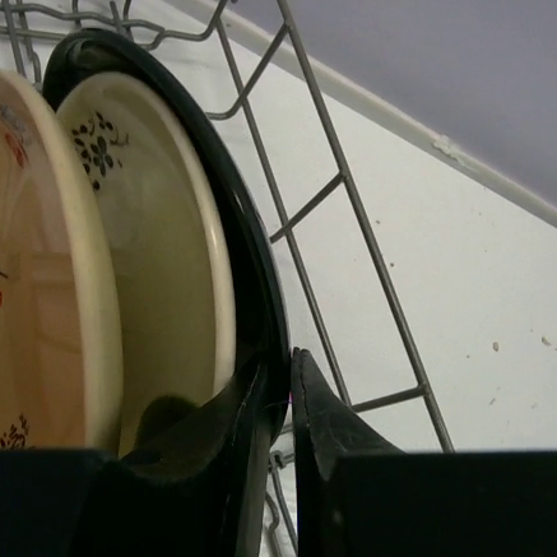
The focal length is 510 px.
- Relative to my fingertips, how far to the side is the cream plate located at (134, 147)?
- 1.7 inches left
- What's the approach distance from the fingertips to the dish rack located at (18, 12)?
- around 8.3 inches
- Tool tip moves 1 inch along its heading. Still short of the cream plate located at (134, 147) afterwards? Reply YES or NO.
- YES
- How far does the dish rack sit to either side of the jaws?
- 5.7 inches left
